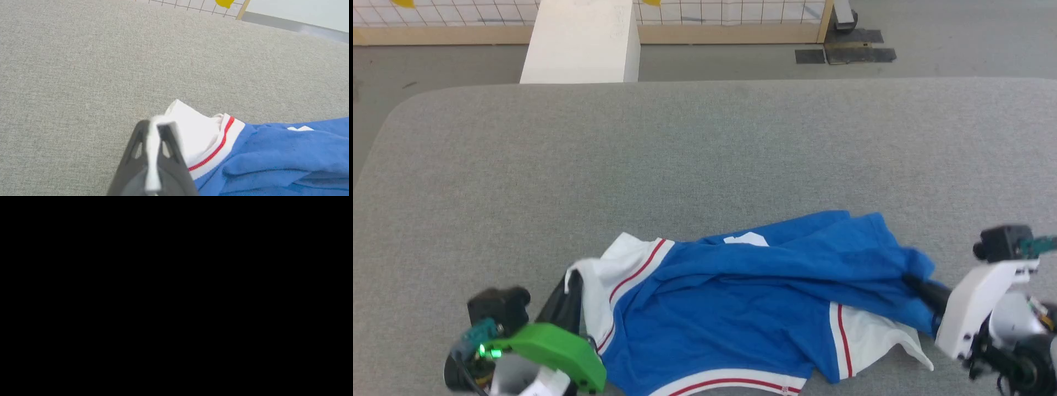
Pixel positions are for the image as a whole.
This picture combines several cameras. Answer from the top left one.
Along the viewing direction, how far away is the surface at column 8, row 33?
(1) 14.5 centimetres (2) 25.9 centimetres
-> (2)
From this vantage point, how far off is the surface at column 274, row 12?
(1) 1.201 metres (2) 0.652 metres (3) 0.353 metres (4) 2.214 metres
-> (1)
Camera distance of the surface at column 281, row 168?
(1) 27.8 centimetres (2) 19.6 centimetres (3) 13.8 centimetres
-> (2)
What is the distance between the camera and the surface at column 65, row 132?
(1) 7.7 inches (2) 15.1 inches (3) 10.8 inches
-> (1)
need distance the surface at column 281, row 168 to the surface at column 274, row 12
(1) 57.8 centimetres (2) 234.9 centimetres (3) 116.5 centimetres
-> (3)
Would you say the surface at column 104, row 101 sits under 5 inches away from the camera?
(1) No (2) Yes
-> (1)
